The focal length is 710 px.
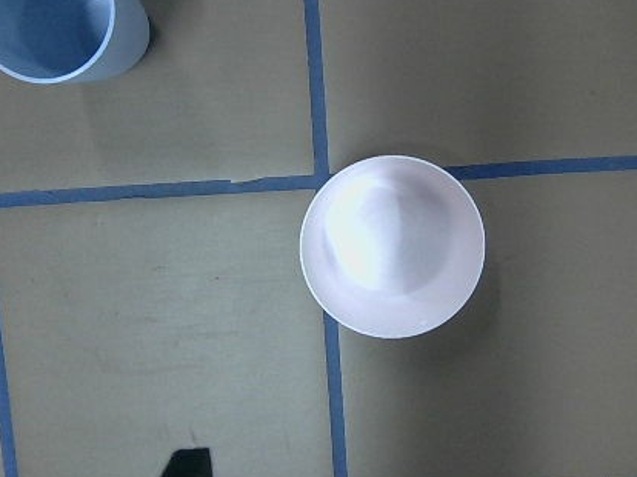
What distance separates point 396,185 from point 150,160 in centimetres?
17.0

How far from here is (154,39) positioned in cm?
48.5

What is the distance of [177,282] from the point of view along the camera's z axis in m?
0.51

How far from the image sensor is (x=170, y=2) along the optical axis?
480mm

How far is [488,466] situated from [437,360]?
89 millimetres

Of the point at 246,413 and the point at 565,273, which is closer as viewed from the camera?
the point at 565,273

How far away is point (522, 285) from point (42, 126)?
1.147 feet

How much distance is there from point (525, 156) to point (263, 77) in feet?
0.61

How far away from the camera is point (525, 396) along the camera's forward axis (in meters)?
0.51

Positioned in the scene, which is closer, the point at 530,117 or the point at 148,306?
the point at 530,117

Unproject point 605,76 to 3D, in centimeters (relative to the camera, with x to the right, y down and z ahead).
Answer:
(19.5, -11.0, 46.8)

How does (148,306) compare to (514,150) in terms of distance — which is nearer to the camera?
(514,150)

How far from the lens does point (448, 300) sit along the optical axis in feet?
1.53

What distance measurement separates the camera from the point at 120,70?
458 millimetres

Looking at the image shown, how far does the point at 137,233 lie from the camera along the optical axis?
507 mm

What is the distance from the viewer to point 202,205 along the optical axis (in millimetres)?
501

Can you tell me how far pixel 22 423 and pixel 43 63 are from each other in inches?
10.25

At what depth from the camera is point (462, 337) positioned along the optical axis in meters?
0.51

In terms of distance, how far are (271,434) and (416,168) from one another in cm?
22.1

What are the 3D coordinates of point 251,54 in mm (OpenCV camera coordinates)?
(-45, -124, 482)

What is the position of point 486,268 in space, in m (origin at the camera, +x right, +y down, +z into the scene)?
(0.118, 0.021, 0.496)
